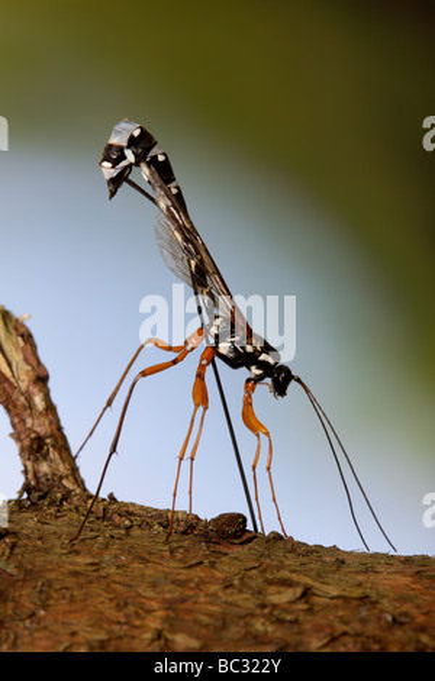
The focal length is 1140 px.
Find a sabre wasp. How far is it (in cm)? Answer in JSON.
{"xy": [213, 328], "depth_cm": 10.9}
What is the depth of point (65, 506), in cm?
10.8
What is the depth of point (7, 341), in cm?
11.2
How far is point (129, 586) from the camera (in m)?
0.091
